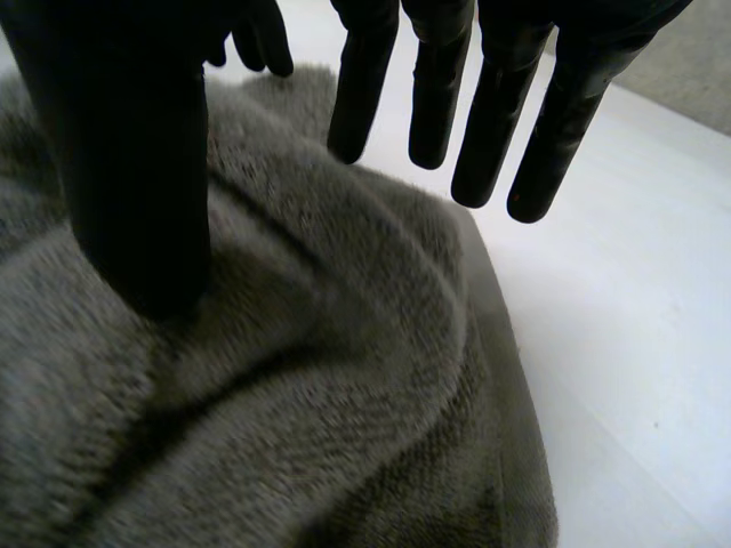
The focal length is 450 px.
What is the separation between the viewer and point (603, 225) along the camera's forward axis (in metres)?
0.326

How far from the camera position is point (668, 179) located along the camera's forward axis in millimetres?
413

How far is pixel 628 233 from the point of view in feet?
1.060

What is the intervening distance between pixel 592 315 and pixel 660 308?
1.90 inches

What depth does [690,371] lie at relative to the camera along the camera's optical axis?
0.236 m

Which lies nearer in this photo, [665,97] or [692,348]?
[692,348]

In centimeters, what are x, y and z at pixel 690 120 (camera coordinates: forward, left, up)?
(58.5, -43.2, 19.7)

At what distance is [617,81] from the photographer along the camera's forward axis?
65.5 centimetres

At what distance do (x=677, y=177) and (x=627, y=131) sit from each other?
0.358 ft

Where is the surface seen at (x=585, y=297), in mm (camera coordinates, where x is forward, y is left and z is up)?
(265, -132, -16)

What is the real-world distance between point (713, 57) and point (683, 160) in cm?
20.8

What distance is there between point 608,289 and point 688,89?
490mm

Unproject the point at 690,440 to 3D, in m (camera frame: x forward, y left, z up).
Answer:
(0.210, -0.155, -0.080)

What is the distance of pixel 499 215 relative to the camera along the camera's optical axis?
12.65 inches

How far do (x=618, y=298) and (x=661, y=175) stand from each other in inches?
8.91

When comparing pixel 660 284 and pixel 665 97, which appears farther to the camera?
pixel 665 97

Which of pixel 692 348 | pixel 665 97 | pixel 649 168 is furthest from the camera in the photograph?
pixel 665 97

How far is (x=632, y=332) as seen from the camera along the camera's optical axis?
249 mm

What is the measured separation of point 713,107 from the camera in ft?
1.866

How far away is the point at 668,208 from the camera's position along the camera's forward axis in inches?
14.42

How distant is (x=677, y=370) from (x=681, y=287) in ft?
0.242

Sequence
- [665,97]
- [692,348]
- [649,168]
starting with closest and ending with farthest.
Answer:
[692,348] → [649,168] → [665,97]
